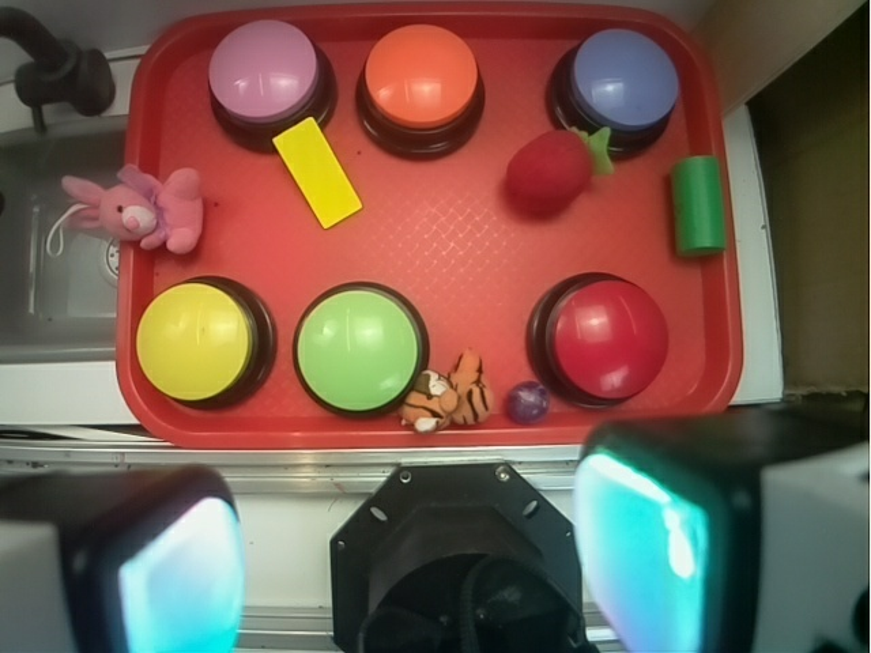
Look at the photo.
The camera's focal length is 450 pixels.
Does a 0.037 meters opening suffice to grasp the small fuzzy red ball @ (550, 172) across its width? no
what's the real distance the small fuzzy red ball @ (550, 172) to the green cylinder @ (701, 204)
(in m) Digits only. 0.106
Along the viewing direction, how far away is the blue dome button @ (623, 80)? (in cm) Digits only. 27.7
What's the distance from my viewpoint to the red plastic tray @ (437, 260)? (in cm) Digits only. 30.7
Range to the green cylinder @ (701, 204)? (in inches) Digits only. 11.1
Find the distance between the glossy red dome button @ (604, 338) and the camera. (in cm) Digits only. 26.7
